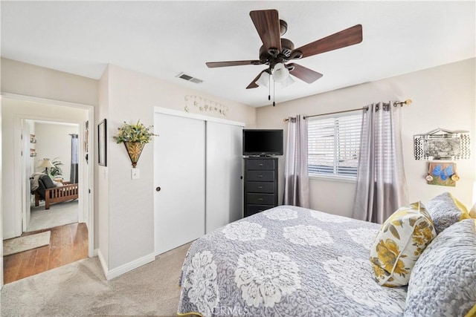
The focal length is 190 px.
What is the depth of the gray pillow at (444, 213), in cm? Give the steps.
Endpoints: (434, 226), (467, 209)
Real size ≈ 23.3 cm
Apparent size = √((467 - 434)² + (226 - 209)²) = 37 px
Distance from the camera = focal length · real size / apparent size = 190 · 23.3 / 37 = 119.6 cm
